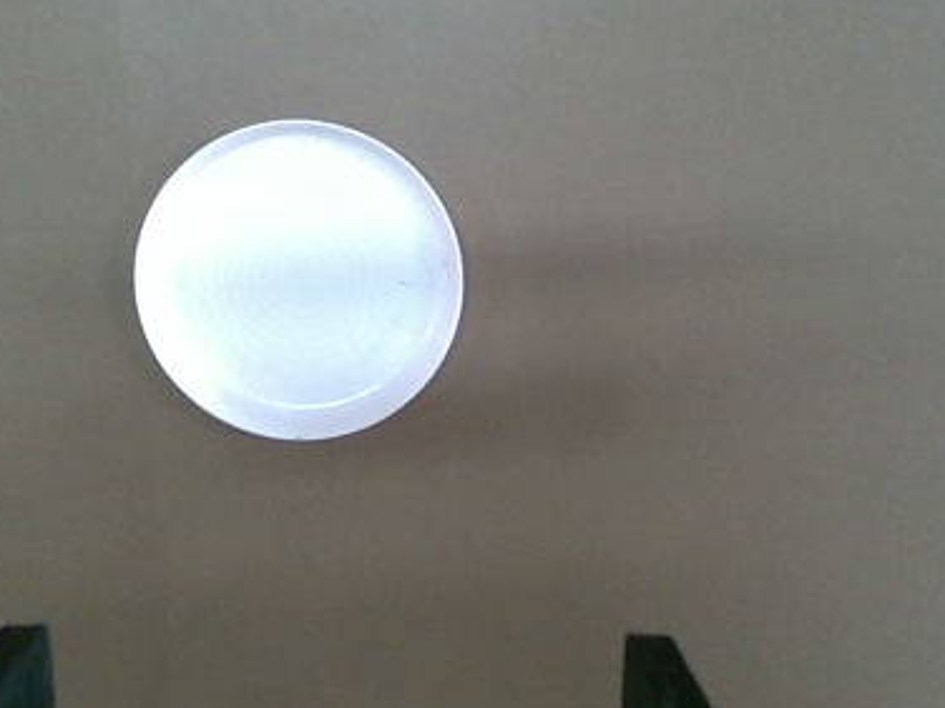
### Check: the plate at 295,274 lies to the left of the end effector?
Yes

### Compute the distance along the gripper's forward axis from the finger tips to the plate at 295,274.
Ignoring sideways offset, the plate at 295,274 is ahead of the fingertips along the gripper's axis by 407 mm.

